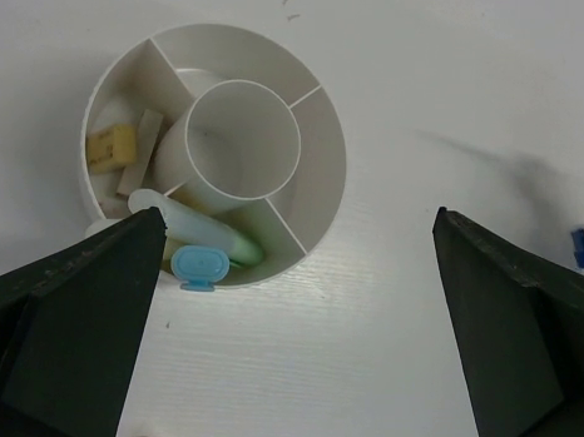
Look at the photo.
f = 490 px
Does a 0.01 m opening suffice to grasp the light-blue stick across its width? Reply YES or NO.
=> NO
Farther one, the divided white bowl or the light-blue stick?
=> divided white bowl
